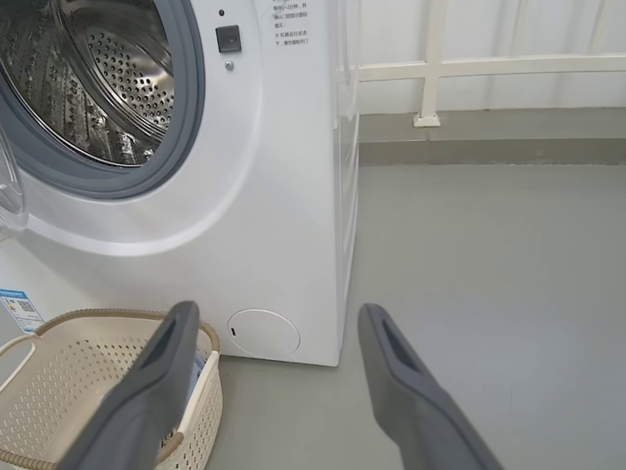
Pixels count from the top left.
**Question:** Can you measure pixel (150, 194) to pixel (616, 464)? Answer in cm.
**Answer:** About 62.2 cm, straight-line.

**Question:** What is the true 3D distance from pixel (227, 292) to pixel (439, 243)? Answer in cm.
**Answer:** approx 50.1 cm

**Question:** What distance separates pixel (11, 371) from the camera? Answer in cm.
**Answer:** It's 47.2 cm away.

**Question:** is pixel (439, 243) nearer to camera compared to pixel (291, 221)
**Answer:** No

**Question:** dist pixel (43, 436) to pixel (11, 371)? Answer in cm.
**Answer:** The distance is about 10.3 cm.

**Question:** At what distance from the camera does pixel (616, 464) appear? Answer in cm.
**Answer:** It's about 47.3 cm away.

